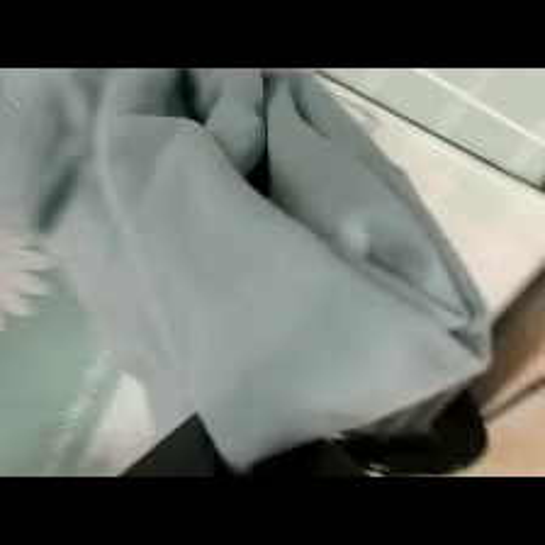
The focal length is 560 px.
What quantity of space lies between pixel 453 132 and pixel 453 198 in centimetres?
4.2

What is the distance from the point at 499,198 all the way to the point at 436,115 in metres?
0.073

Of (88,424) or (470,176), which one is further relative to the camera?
(88,424)

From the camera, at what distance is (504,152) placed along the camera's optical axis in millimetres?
359

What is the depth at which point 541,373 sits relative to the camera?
0.427m

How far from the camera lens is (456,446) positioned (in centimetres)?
42.9

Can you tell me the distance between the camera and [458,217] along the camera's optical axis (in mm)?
376

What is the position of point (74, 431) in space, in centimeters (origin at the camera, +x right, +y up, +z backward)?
(-13.3, -10.6, -45.7)

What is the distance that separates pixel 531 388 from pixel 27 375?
0.389 meters

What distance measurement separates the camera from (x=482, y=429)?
433mm

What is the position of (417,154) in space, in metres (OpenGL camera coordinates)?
(0.115, 0.095, -0.357)

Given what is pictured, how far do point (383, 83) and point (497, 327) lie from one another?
0.644ft

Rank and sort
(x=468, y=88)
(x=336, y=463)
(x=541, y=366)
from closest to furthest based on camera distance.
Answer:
1. (x=336, y=463)
2. (x=468, y=88)
3. (x=541, y=366)

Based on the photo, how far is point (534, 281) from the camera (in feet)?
1.301

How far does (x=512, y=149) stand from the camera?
0.358 meters

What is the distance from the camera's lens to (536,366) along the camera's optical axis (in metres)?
0.425

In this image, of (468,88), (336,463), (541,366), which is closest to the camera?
(336,463)

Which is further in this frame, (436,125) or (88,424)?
(88,424)

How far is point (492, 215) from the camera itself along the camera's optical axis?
0.376 m

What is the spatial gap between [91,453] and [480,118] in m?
0.385

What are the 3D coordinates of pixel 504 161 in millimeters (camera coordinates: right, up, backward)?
(173, 91, -361)

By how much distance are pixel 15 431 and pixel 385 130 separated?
35.8 cm
